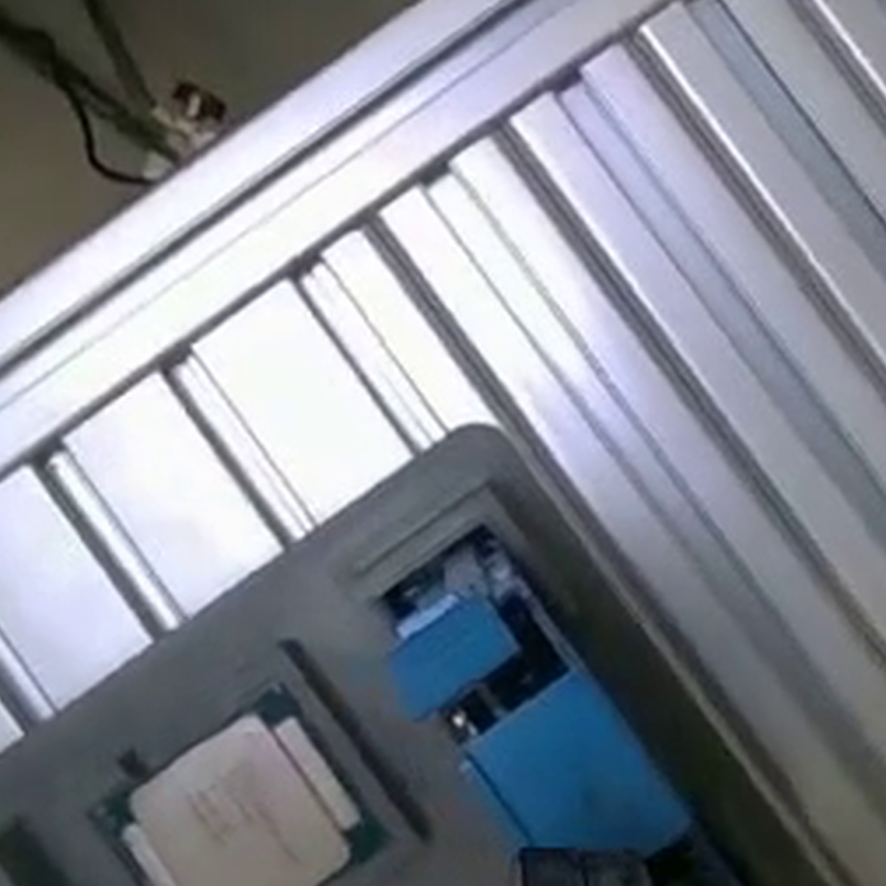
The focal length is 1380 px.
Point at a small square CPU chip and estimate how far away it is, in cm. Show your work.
Position in the image: (246, 824)
Edge pixels: (157, 885), (331, 768)
Size in pixels = √((331 - 157)² + (885 - 768)²) = 210 px
True size ≈ 4.8 cm
Distance from the camera = focal length · true size / size in pixels = 1380 · 4.8 / 210 = 31.5 cm
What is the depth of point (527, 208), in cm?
34.3
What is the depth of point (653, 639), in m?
0.336
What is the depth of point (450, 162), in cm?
34.5
